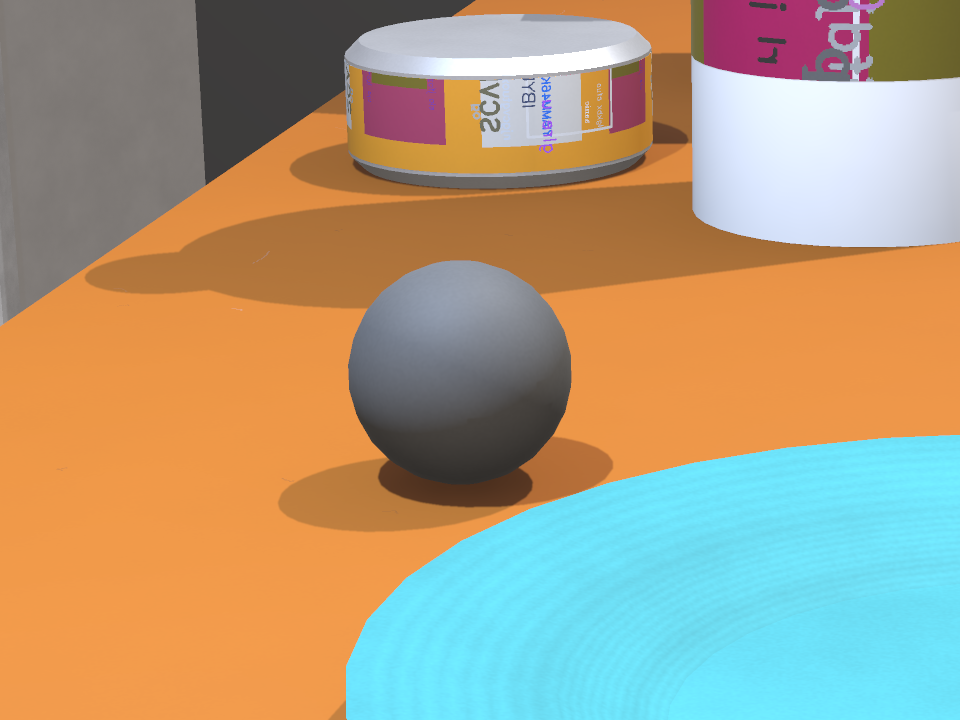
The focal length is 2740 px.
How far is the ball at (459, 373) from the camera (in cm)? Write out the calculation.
Physical size: about 3.9 cm
Edges: (459, 260), (459, 484)
Size in pixels = 484 - 260 = 224 px
Distance = focal length * physical size / size in pixels = 2740 * 3.9 / 224 = 47.7 cm
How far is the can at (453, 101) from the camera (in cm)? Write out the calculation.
Physical size: about 8.3 cm
Edges: (346, 103), (651, 99)
Size in pixels = sqrt((651 - 346)^2 + (103 - 99)^2) = 305 px
Distance = focal length * physical size / size in pixels = 2740 * 8.3 / 305 = 74.6 cm
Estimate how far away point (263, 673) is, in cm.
40.8
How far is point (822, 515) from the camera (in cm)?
43.7
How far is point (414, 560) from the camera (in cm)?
45.4
